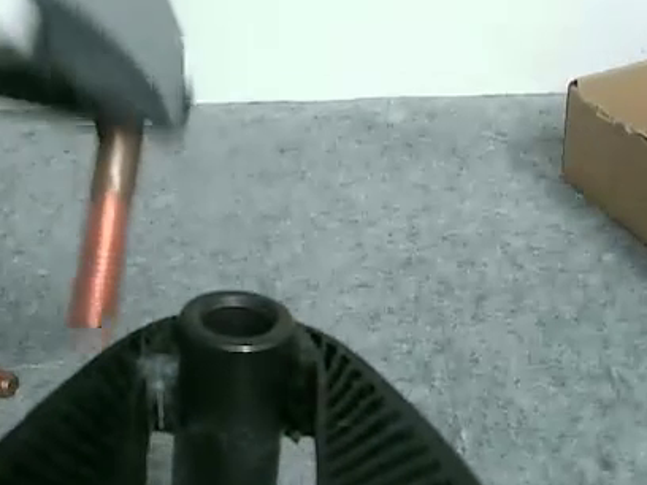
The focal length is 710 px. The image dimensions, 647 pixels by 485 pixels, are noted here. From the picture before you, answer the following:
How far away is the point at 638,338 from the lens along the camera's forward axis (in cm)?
27.0

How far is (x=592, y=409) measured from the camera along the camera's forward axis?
24.6 cm

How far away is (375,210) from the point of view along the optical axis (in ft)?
1.15

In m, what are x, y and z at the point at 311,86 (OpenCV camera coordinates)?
(-0.007, -0.100, 0.451)

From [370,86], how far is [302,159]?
83 millimetres

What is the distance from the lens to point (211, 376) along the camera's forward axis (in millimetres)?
104

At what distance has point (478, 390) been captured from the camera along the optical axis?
0.26 m

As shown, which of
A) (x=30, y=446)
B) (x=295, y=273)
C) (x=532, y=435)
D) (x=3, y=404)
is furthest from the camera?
(x=295, y=273)

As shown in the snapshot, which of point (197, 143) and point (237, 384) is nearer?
point (237, 384)

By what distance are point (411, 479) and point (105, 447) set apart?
1.52 inches

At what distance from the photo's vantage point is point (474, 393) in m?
0.26

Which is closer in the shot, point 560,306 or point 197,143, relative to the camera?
point 560,306

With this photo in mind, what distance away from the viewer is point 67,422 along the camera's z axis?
92mm

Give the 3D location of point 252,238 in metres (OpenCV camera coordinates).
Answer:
(-0.034, -0.002, 0.340)

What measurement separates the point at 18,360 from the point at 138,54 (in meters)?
0.21

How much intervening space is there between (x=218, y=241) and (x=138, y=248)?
3.9 cm

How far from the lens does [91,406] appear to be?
9.6 cm

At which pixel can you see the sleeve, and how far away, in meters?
(227, 431), 0.107 meters
